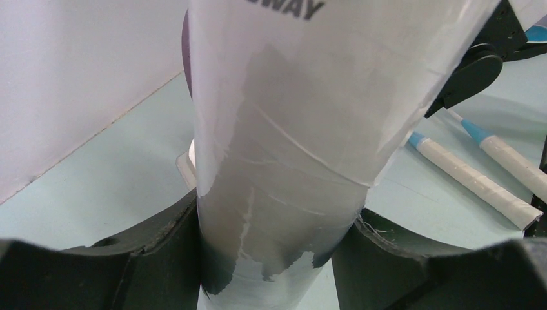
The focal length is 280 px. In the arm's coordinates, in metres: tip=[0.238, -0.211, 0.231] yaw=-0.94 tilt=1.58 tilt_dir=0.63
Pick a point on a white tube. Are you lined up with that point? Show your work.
White tube: at (517, 165)
Going straight down, the gripper lands at: (302, 294)
Error right in the picture ≈ 0.295 m
Error up in the picture ≈ 0.141 m
Picture right, in the arm's axes = (cos(yaw), sin(yaw)) = (cos(-0.94), sin(-0.94)) = (0.590, -0.808)
Picture up, in the arm's axes = (-sin(yaw), cos(yaw)) = (0.808, 0.590)
Move = error right * picture right + error up * picture up = 0.295 * (0.590, -0.808) + 0.141 * (0.808, 0.590) = (0.288, -0.155) m
Target = tip + move = (0.238, -0.211) + (0.288, -0.155) = (0.526, -0.366) m
Distance to move = sqrt(0.288^2 + (-0.155)^2) = 0.327 m
Lined up (within 0.02 m)? 0.327 >= 0.02, so no
